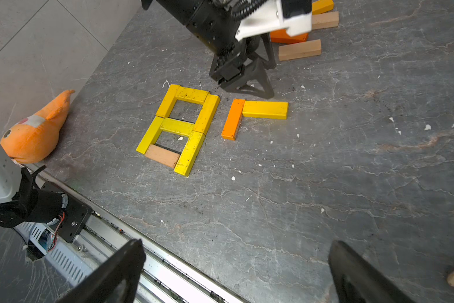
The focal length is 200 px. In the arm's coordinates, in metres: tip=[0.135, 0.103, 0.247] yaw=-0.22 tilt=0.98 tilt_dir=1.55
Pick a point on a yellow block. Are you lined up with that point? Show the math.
Yellow block: at (186, 161)
Spot straight below the gripper: (283, 249)
Offset right in the picture ≈ -0.180 m
Offset up in the picture ≈ 0.145 m
Picture right, in the arm's axes = (cos(yaw), sin(yaw)) = (cos(-0.22), sin(-0.22)) = (0.976, -0.218)
Picture up, in the arm's axes = (-sin(yaw), cos(yaw)) = (0.218, 0.976)
Move = offset right × picture right + offset up × picture up = -0.180 × (0.976, -0.218) + 0.145 × (0.218, 0.976) = (-0.144, 0.181) m
New position = tip + move = (0.135, 0.103) + (-0.144, 0.181) = (-0.009, 0.284) m
Distance to move = √((-0.144)² + 0.181²) = 0.231 m
Lined up (within 0.02 m)? 0.231 ≥ 0.02, so no
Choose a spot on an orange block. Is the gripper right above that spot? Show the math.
Orange block: at (236, 109)
Spot straight below the gripper: (283, 249)
Offset right in the picture ≈ -0.075 m
Offset up in the picture ≈ 0.244 m
Picture right, in the arm's axes = (cos(yaw), sin(yaw)) = (cos(-0.22), sin(-0.22)) = (0.976, -0.218)
Picture up, in the arm's axes = (-sin(yaw), cos(yaw)) = (0.218, 0.976)
Move = offset right × picture right + offset up × picture up = -0.075 × (0.976, -0.218) + 0.244 × (0.218, 0.976) = (-0.020, 0.254) m
New position = tip + move = (0.135, 0.103) + (-0.020, 0.254) = (0.115, 0.357) m
Distance to move = √((-0.020)² + 0.254²) = 0.255 m
Lined up (within 0.02 m)? 0.255 ≥ 0.02, so no
